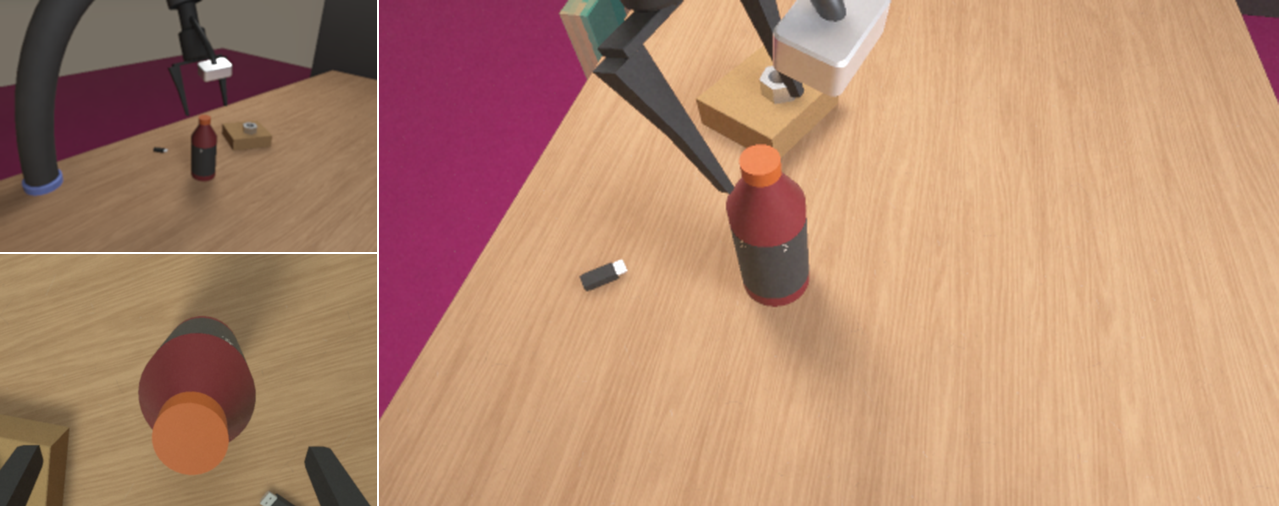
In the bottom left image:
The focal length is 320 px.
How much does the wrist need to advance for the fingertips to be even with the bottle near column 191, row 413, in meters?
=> 0.018 meters.
